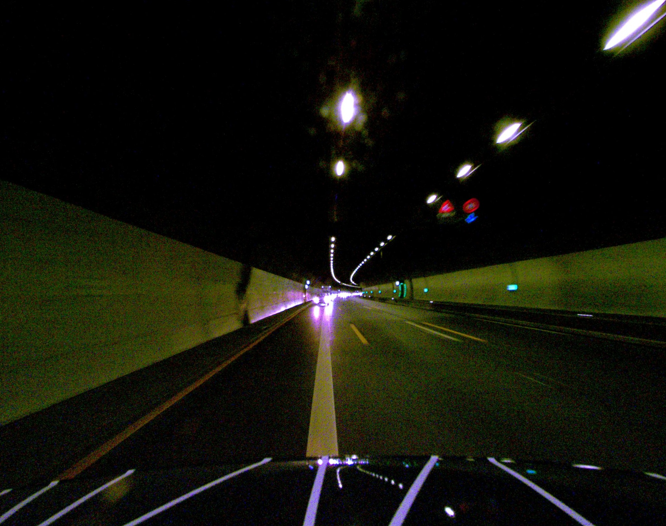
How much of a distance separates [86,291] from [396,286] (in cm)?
5763

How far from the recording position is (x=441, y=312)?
2079 centimetres

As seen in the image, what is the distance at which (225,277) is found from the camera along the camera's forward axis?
13.1 m

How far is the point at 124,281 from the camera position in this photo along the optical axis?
655cm

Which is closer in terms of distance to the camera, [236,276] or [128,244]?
[128,244]

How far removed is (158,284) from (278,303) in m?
18.8

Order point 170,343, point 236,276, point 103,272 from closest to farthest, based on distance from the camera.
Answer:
point 103,272 < point 170,343 < point 236,276

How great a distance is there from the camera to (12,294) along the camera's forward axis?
418cm

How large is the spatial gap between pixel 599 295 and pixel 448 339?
33.2 feet

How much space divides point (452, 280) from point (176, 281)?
29529mm

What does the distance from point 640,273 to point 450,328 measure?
8035mm

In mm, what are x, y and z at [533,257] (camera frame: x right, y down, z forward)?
(12037, -231, 19917)

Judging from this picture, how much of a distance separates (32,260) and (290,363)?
5.00m

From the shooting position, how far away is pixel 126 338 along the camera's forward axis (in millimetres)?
6379

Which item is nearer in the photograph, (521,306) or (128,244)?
(128,244)

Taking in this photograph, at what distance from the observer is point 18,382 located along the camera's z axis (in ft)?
13.2

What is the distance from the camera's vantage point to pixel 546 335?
1042 centimetres

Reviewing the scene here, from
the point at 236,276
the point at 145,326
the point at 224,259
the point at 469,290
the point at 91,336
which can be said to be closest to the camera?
the point at 91,336

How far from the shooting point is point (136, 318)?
6.86 m

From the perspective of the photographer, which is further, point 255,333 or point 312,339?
point 255,333

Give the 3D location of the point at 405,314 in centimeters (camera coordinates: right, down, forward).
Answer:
(469, 340, 2097)

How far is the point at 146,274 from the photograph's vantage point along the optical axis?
7323 millimetres

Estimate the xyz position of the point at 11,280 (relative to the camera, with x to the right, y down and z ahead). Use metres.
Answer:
(-4.26, 0.24, 4.19)
